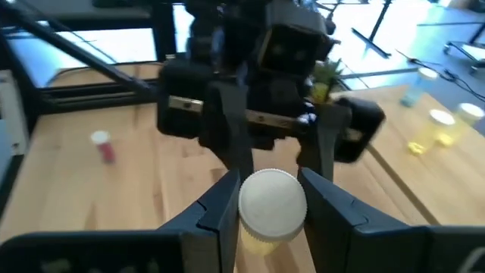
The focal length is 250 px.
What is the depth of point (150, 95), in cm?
56.5
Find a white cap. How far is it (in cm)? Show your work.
Pixel: (270, 204)
Opposite edges: (272, 170), (272, 241)
Size in the image = 241 - 170 = 71 px
Real size ≈ 2.6 cm
Depth = focal length * real size / size in the image = 250 * 2.6 / 71 = 9.2 cm
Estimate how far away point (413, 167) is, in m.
0.321
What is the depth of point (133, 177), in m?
0.434
